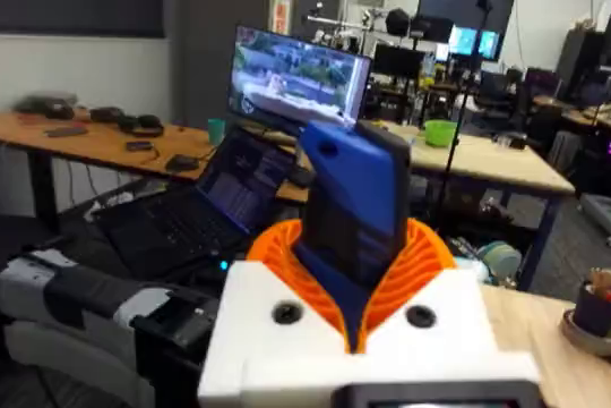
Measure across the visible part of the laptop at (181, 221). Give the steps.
Physical size ≈ 41.8 cm
Opposite edges: (122, 258), (290, 154)
Size in pixels = √((290 − 122)² + (258 − 154)²) = 198 px
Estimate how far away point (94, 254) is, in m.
2.38
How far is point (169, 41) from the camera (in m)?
3.30
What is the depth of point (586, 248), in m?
3.44
